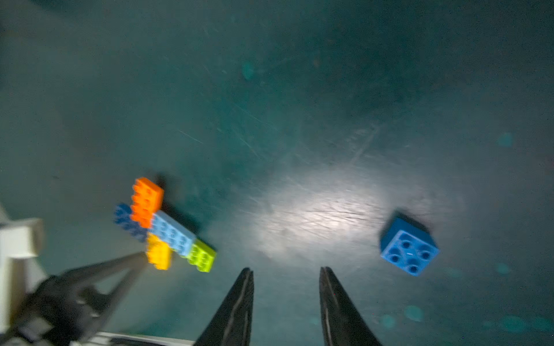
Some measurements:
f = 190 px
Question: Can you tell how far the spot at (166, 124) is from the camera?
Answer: 0.249 m

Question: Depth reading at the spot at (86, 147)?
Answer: 0.320 m

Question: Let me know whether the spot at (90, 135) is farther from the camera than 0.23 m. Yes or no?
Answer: yes

